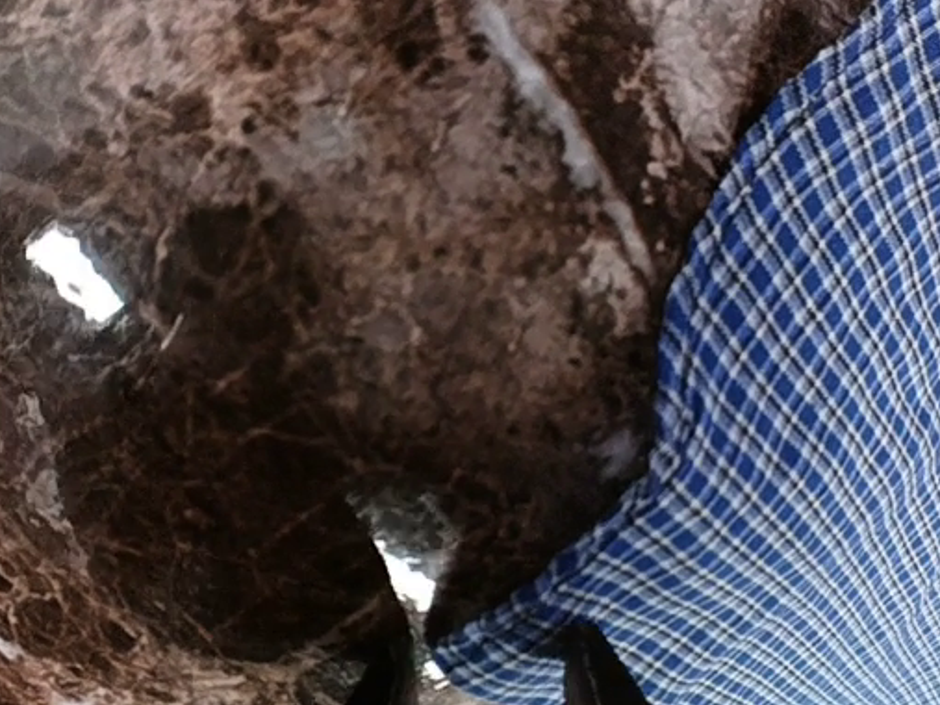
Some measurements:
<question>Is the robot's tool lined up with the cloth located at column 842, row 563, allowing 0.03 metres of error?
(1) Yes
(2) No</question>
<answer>2</answer>
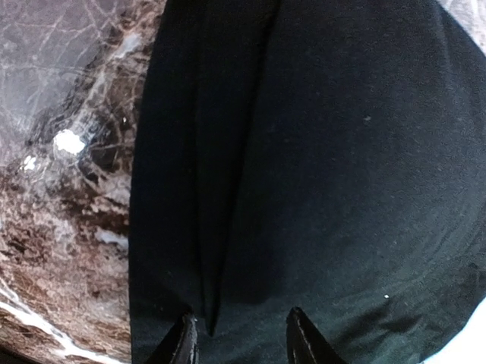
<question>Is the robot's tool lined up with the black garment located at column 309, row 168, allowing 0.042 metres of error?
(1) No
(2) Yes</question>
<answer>1</answer>
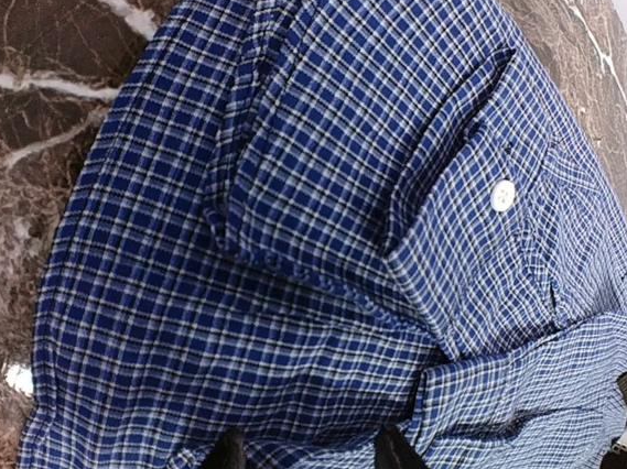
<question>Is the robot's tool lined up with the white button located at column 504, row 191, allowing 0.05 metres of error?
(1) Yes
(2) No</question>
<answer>2</answer>
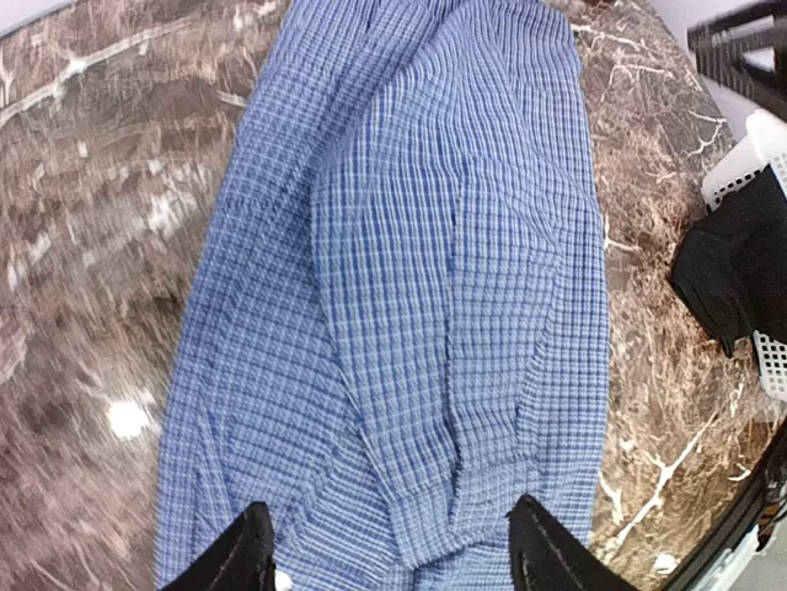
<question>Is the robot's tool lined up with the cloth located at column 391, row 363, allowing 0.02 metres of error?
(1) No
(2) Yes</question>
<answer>1</answer>
